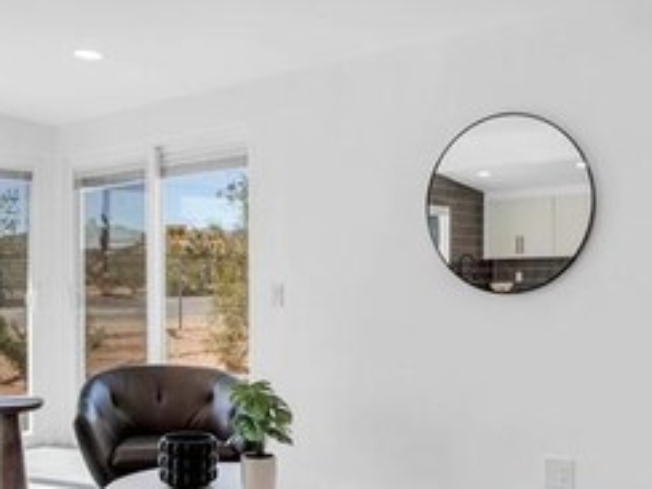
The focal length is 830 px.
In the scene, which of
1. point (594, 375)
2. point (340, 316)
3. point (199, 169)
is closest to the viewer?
point (594, 375)

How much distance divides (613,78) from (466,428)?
166cm

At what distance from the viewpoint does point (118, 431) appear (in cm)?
380

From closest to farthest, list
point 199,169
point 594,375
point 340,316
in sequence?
1. point 594,375
2. point 340,316
3. point 199,169

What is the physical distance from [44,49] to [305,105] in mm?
1389

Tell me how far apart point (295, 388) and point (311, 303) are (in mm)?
482

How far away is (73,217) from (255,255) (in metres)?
1.87

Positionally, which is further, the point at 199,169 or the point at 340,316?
the point at 199,169

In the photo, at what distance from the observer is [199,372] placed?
13.5 ft

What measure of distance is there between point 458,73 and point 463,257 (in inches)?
34.2

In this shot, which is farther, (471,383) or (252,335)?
(252,335)

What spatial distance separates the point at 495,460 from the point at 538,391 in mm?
388

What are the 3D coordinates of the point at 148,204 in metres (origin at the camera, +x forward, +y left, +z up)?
(5.48, 1.19, 0.25)

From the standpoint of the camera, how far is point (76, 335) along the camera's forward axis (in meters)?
5.88

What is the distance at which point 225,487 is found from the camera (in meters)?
3.00

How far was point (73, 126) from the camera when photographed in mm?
5925

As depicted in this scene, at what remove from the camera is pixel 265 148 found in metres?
4.72

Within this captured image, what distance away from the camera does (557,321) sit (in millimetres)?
3626

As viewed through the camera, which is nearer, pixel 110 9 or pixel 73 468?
pixel 110 9

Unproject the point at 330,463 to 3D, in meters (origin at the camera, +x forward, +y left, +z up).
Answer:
(4.34, -0.02, -1.18)

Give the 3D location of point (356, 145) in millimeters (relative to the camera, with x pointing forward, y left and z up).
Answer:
(4314, -151, 496)

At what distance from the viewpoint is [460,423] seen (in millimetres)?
3875

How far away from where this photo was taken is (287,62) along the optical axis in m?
4.47
